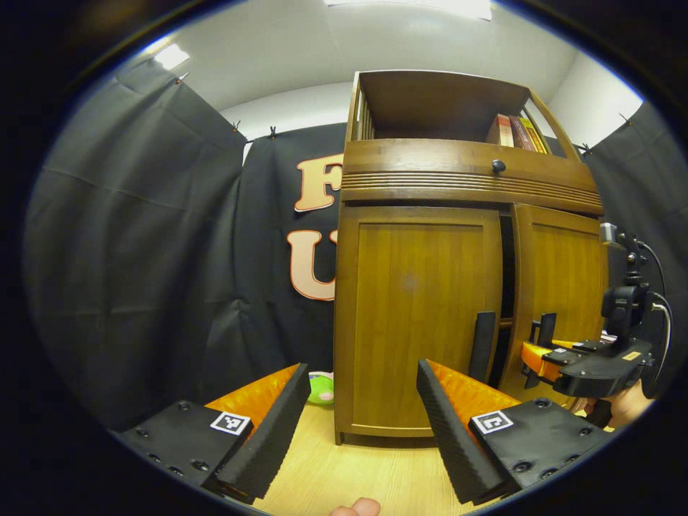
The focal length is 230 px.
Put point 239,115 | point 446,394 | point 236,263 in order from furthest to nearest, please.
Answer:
point 239,115
point 236,263
point 446,394

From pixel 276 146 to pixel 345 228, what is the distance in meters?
1.045

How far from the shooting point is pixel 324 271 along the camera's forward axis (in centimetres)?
100.0

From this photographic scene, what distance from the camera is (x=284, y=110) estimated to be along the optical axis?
1.217m

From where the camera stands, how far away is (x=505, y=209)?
328mm

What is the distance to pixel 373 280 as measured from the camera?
38.7 centimetres

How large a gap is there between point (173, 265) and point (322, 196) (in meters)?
0.717

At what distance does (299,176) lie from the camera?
1.062 m

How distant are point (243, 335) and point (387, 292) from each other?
2.865 ft

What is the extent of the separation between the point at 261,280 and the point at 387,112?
98.9cm

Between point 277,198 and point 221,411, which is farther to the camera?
point 277,198

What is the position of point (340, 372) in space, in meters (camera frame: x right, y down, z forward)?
(-0.010, 0.245, 0.384)

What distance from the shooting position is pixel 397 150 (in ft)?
1.272

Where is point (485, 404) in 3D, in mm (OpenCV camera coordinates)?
(67, 81, 73)

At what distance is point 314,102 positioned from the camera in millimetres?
1172

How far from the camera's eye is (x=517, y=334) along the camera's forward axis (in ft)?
0.942

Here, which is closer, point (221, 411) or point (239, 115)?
point (221, 411)

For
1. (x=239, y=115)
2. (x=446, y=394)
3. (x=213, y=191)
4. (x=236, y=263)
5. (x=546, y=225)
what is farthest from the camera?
(x=239, y=115)

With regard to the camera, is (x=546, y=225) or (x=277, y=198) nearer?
(x=546, y=225)

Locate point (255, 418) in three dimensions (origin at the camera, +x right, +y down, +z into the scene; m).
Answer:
(-0.042, 0.082, 0.074)

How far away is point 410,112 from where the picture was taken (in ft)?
2.217

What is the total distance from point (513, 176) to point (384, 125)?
2.164ft

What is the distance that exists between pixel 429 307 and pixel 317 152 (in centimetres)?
103.5
